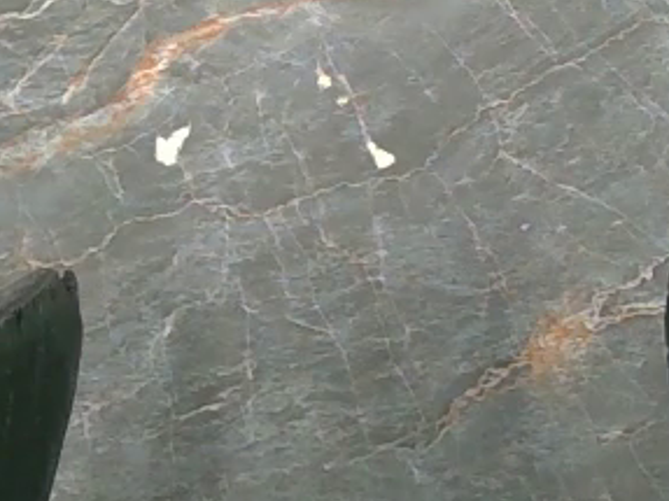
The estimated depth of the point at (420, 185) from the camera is 22.2 centimeters.
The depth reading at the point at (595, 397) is 20.1 centimeters.
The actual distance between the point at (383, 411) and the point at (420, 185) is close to 5.1 centimeters.
